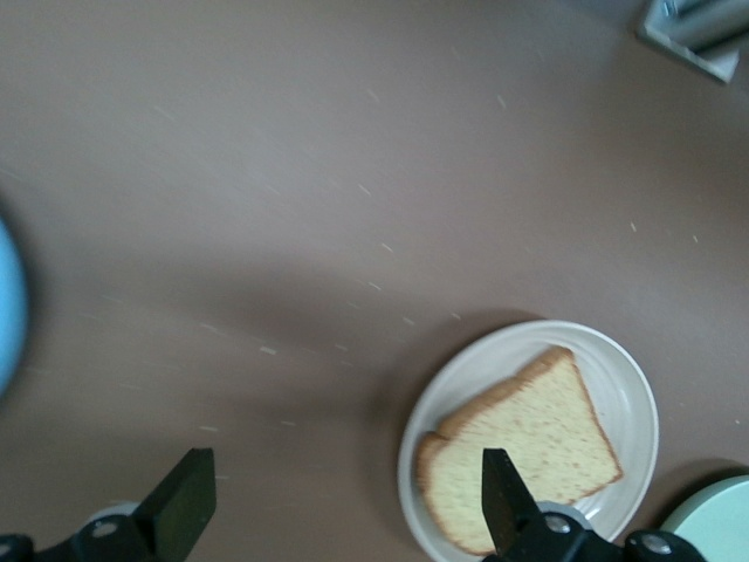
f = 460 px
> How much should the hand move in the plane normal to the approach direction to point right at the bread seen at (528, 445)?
Right 4.6 inches, then down 2.5 inches.
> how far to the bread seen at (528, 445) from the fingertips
7.9 inches.
